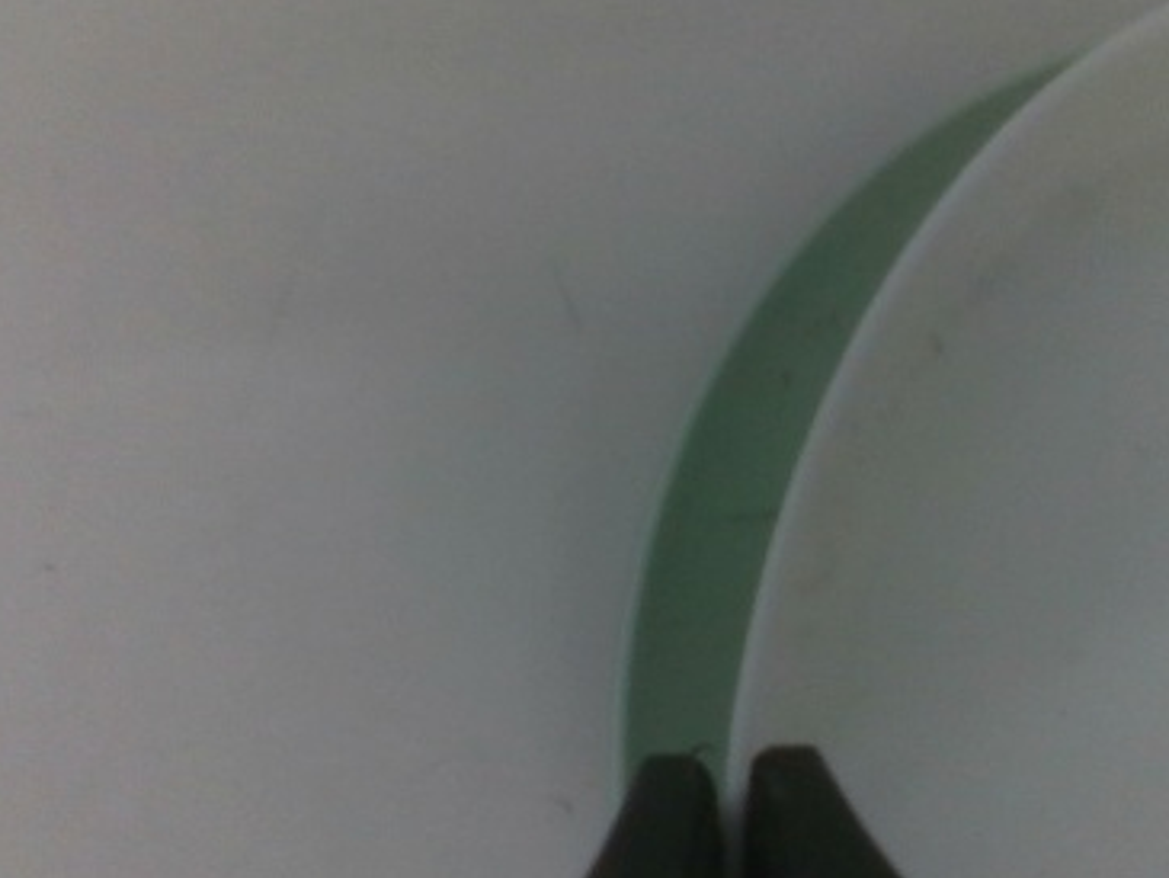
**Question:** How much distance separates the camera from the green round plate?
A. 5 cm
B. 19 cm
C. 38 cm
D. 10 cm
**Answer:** B

